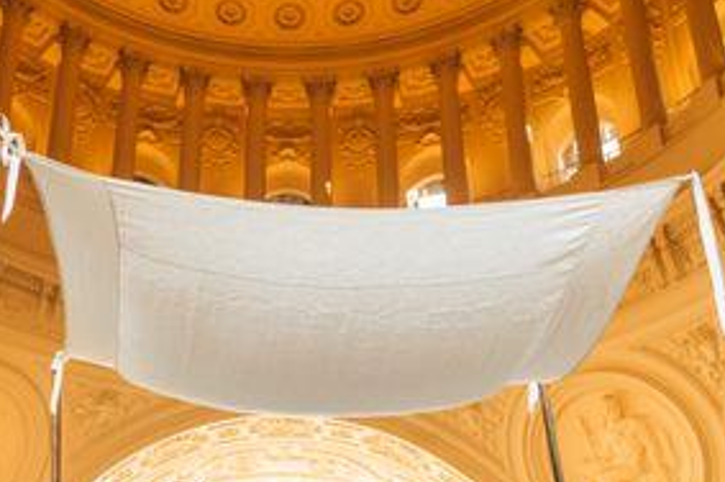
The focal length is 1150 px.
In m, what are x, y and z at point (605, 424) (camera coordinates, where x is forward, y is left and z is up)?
(14.84, -3.09, -2.34)

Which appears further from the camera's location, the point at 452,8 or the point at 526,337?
the point at 452,8

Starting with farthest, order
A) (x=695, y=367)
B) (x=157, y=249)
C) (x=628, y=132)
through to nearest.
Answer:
(x=628, y=132)
(x=695, y=367)
(x=157, y=249)

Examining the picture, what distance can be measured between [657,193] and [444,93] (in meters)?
12.0

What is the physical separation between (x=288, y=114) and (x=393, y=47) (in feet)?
6.78

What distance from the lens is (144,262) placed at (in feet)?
19.7

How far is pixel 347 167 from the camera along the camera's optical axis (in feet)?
62.4

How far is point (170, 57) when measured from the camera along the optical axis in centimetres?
1845

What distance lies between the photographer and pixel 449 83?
60.1ft

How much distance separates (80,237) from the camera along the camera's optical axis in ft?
19.6

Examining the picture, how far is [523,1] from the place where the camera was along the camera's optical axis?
18.4m

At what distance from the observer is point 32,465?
14.4m

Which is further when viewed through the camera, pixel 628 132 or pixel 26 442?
pixel 628 132

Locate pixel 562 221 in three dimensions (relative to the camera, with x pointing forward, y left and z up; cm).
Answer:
(627, -106, 10)

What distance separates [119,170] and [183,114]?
2.56 m

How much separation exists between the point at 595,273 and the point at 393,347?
3.87 ft

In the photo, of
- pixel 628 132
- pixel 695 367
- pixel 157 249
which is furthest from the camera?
pixel 628 132

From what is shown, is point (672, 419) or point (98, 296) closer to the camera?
point (98, 296)

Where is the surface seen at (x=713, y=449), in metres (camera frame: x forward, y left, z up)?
(13.99, -4.17, -2.50)

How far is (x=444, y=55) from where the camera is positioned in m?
18.8

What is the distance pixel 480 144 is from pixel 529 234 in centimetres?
1235

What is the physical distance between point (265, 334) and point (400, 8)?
13806mm

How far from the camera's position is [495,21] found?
18571mm
